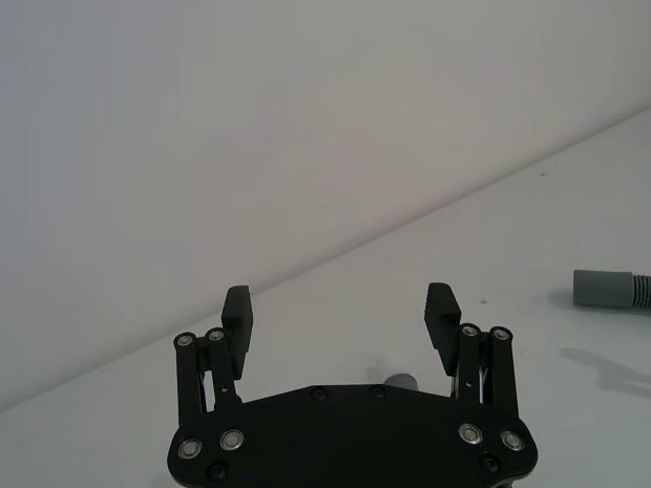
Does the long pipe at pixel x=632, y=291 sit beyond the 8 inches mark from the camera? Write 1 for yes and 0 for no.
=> 1
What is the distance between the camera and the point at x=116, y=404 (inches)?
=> That's 14.9 inches.
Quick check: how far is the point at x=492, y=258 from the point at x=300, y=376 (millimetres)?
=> 227 millimetres or so.
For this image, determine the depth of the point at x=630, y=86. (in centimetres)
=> Estimated at 63.7 centimetres.
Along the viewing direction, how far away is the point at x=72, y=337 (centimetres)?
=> Around 41.3 centimetres.
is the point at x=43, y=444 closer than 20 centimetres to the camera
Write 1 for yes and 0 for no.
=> 0
